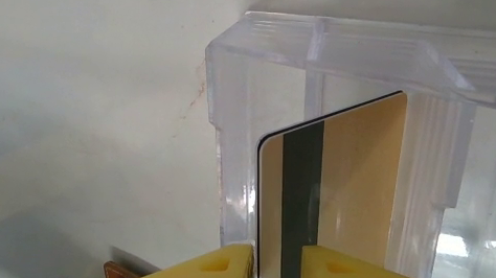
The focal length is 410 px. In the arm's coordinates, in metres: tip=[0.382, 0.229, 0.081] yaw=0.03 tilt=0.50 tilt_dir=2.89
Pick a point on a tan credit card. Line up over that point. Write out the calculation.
Tan credit card: at (327, 168)
Spot straight below the gripper: (278, 262)
Error right in the picture ≈ 0.006 m
Error up in the picture ≈ 0.019 m
Picture right, in the arm's axes = (cos(yaw), sin(yaw)) = (cos(0.03), sin(0.03)) = (1.000, 0.030)
Picture up, in the arm's axes = (-sin(yaw), cos(yaw)) = (-0.030, 1.000)
Move = error right × picture right + error up × picture up = 0.006 × (1.000, 0.030) + 0.019 × (-0.030, 1.000) = (0.005, 0.019) m
Goal = tip + move = (0.382, 0.229) + (0.005, 0.019) = (0.387, 0.248) m
Distance to move = √(0.005² + 0.019²) = 0.01965 m
Lined up already (within 0.02 m)? 0.01965 < 0.02, so yes
